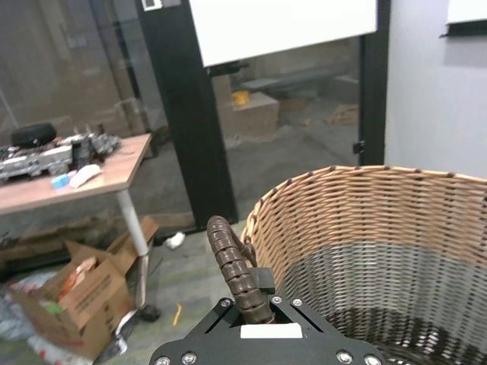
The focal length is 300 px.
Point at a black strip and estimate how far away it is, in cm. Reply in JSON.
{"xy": [183, 81], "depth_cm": 162.2}
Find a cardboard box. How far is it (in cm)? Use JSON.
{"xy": [95, 306], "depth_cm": 124.7}
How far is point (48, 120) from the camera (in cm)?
162.8
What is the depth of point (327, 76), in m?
1.76
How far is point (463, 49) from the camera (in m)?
1.23
